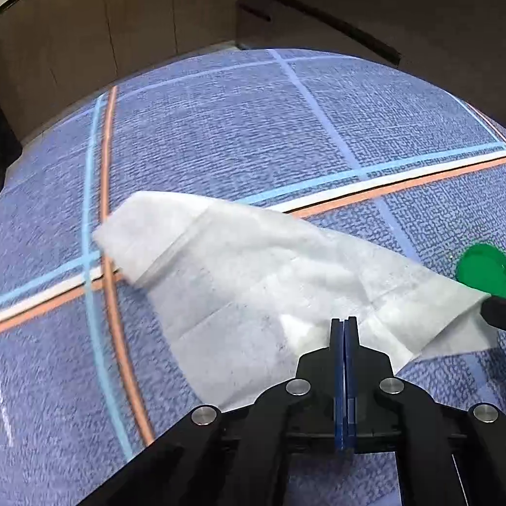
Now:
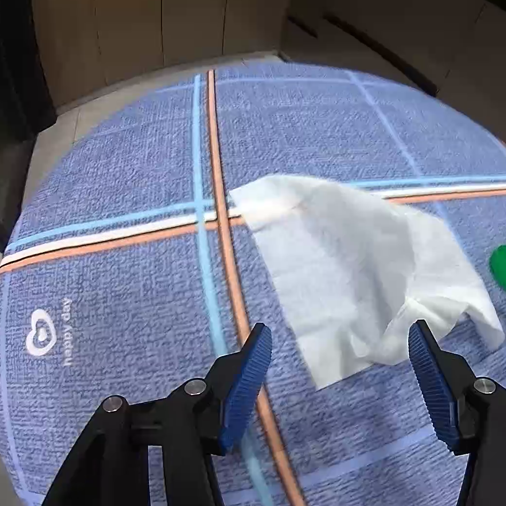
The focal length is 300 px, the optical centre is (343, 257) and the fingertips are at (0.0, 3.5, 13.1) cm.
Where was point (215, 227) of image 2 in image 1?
[102, 286]
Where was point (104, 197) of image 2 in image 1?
[11, 264]
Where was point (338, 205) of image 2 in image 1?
[224, 235]
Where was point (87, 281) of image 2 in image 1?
[8, 360]
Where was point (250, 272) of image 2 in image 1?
[136, 340]
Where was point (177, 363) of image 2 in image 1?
[88, 445]
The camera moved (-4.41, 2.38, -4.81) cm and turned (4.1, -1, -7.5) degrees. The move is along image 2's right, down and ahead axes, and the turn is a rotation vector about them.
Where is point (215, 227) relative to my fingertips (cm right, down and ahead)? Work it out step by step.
Same point in image 1: (102, 286)
Lens distortion: too large to triangulate
Depth by eye ≈ 15.9 cm
Right of the camera ≈ -7.2 cm
Down from the camera ≈ -1.7 cm
Offset = (right, down, depth) − fingertips = (-7.2, -1.7, 15.9) − (0.0, 3.5, 13.1) = (-7.2, -5.2, 2.8) cm
If I closed now, would that point be between the fingertips? no
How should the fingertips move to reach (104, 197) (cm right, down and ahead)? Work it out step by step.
Same point in image 1: (11, 264)
Lens distortion: too large to triangulate
Depth by eye ≈ 14.7 cm
Right of the camera ≈ -15.6 cm
Down from the camera ≈ -3.9 cm
Offset = (right, down, depth) − fingertips = (-15.6, -3.9, 14.7) − (0.0, 3.5, 13.1) = (-15.6, -7.4, 1.6) cm
If I closed now, would that point be between the fingertips? no
